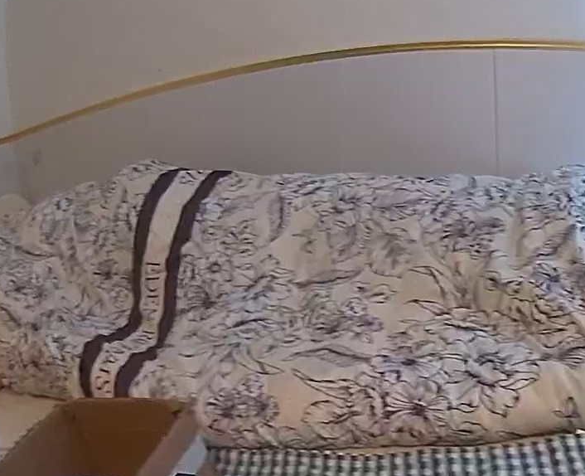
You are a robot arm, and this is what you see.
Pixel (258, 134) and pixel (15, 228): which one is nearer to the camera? pixel (15, 228)
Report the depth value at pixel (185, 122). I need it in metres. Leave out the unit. 1.6
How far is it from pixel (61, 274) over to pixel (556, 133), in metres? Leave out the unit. 1.3
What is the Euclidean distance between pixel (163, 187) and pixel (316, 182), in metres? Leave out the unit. 0.3
